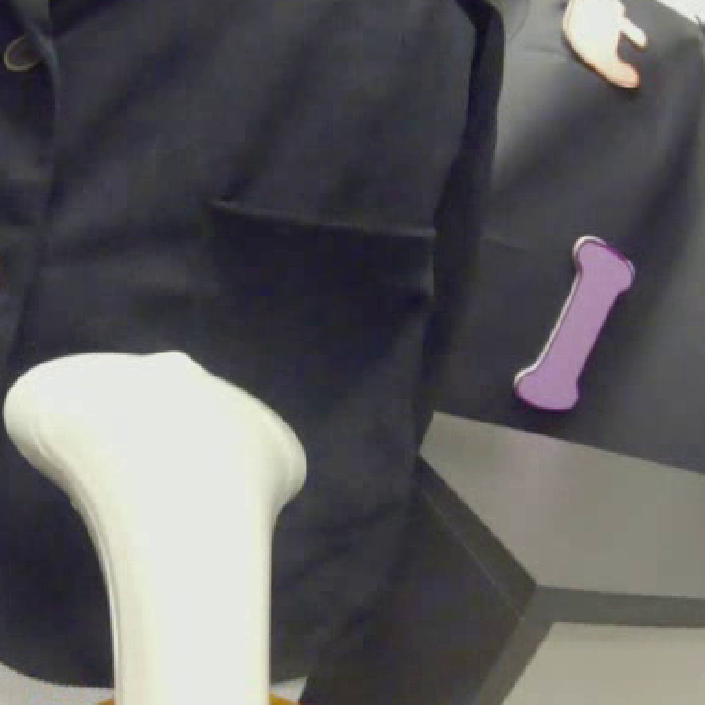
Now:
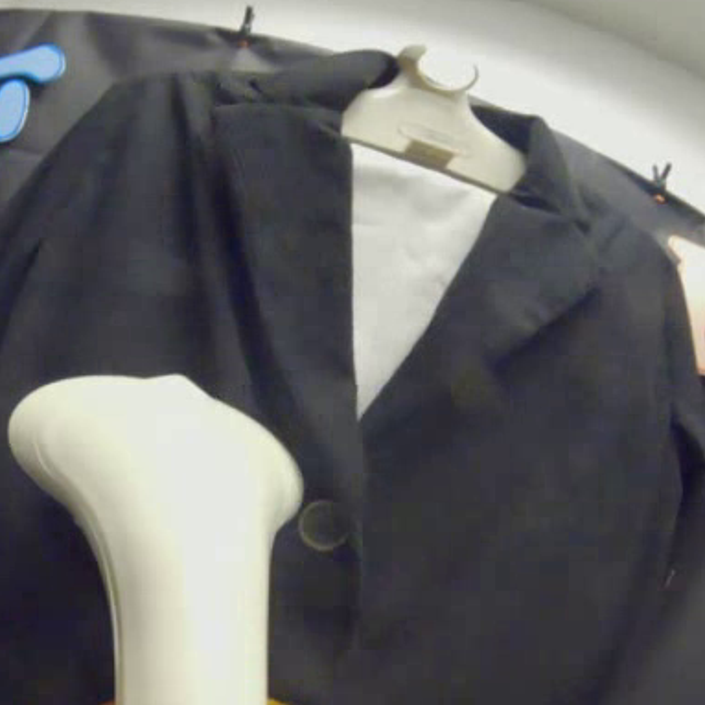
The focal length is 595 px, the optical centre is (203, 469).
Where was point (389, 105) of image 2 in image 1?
out of view
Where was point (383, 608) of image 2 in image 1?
[79, 107]
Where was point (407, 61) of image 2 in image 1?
out of view
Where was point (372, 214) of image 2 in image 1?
out of view
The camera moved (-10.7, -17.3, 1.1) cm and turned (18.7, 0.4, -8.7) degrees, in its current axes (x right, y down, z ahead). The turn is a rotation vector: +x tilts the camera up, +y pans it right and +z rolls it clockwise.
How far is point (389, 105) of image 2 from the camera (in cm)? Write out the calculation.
Match in image 1: out of view, so can't triangulate
Depth by eye ≈ 28.9 cm
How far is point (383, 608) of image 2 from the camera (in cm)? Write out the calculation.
Match in image 1: (79, 107)
Lens distortion: too large to triangulate
Depth by eye ≈ 23.4 cm
